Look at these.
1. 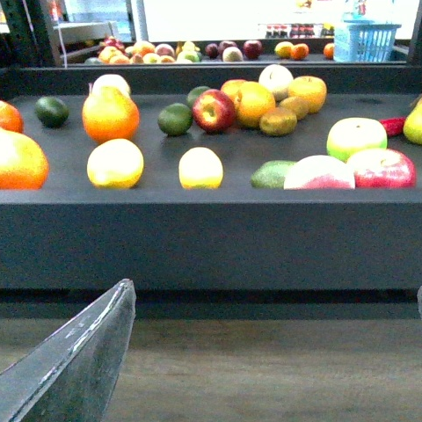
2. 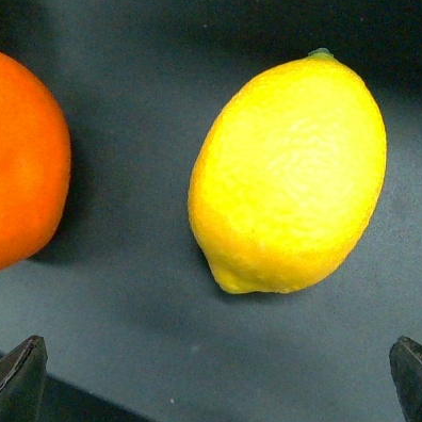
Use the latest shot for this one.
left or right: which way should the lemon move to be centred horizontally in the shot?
left
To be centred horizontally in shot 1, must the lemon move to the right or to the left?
right
